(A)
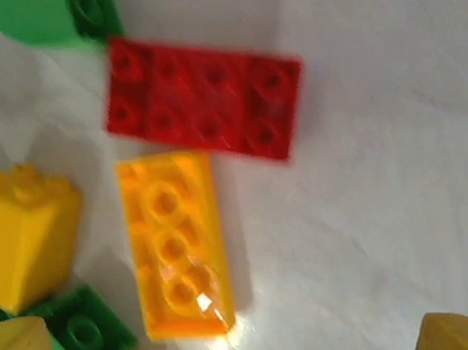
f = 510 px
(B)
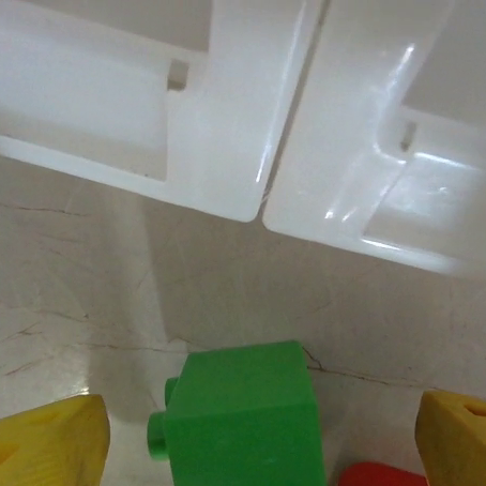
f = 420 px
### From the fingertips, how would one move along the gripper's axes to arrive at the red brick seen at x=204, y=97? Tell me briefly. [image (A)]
0.008 m to the left, 0.019 m up and 0.078 m forward.

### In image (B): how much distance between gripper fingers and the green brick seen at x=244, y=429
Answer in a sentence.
Distance is 0.016 m.

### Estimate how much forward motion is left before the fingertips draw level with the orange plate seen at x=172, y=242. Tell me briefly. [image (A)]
About 0.077 m along the axis.

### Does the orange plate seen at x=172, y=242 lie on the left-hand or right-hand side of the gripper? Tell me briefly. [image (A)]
My answer: left.

